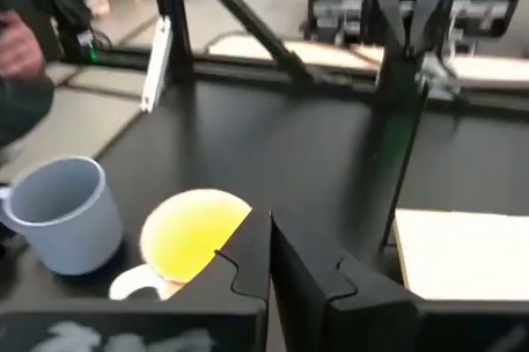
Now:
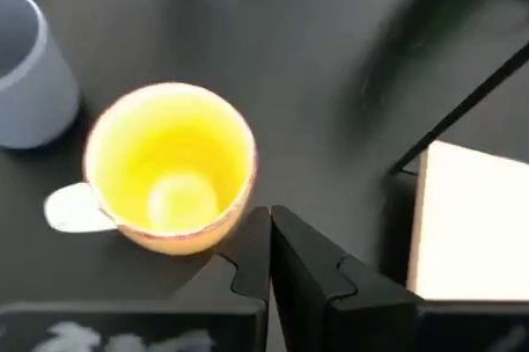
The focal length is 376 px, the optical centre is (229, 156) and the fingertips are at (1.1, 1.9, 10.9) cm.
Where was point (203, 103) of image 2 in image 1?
[224, 201]
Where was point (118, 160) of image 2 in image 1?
[166, 248]
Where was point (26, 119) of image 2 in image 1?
[81, 250]
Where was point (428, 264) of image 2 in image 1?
[416, 286]
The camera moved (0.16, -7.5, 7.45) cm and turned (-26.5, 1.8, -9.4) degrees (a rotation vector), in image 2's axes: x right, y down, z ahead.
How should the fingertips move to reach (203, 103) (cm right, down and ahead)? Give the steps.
Match in image 1: (224, 201)
Lens distortion: small
Without the rotation = (224, 201) rotated by (26.5, -1.8, 9.4) degrees = (219, 20)
Shift in y = 20 - 103 = -83 px
Pixels from centre = 20 - 156 = -136 px
Depth = (focal length * move down - pixels from centre * move ahead) / shift = (376 * (-7.5) - (-136) * 7.45) / (-83) = (-2820 - (-1013.2)) / (-83) = -1806.8 / (-83) = 21.8 cm
Right of the camera = (x - centre x) * depth / focal length = (203 - 229) * 21.8 / 376 = -1.5 cm
Down from the camera = (y - centre y) * depth / focal length = (103 - 156) * 21.8 / 376 = -3.1 cm
Offset = (right, down, depth) - fingertips = (-1.5, -3.1, 21.8) - (1.1, 1.9, 10.9) = (-2.6, -5.0, 10.9) cm
Would closing now pinch that exact spot? no
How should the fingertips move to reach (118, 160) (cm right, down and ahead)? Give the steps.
Match in image 1: (166, 248)
Lens distortion: small
Without the rotation = (166, 248) rotated by (26.5, -1.8, 9.4) degrees = (154, 59)
Shift in y = 59 - 160 = -101 px
Pixels from centre = 59 - 156 = -97 px
Depth = (focal length * move down - pixels from centre * move ahead) / shift = (376 * (-7.5) - (-97) * 7.45) / (-101) = (-2820 - (-722.65)) / (-101) = -2097.35 / (-101) = 20.8 cm
Right of the camera = (x - centre x) * depth / focal length = (118 - 229) * 20.8 / 376 = -6.1 cm
Down from the camera = (y - centre y) * depth / focal length = (160 - 156) * 20.8 / 376 = 0.2 cm
Offset = (right, down, depth) - fingertips = (-6.1, 0.2, 20.8) - (1.1, 1.9, 10.9) = (-7.2, -1.7, 9.9) cm
Would closing now pinch that exact spot? no
